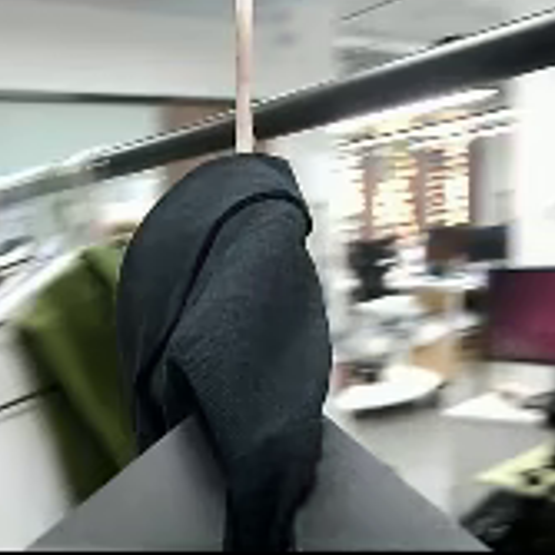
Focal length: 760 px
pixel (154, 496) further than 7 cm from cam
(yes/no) yes
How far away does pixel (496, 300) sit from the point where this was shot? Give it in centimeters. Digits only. 354.4
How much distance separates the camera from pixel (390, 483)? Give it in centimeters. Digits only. 16.3
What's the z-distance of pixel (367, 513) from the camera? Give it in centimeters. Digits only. 15.5
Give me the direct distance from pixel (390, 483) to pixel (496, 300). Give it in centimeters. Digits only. 352.2
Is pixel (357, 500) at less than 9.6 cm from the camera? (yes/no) no
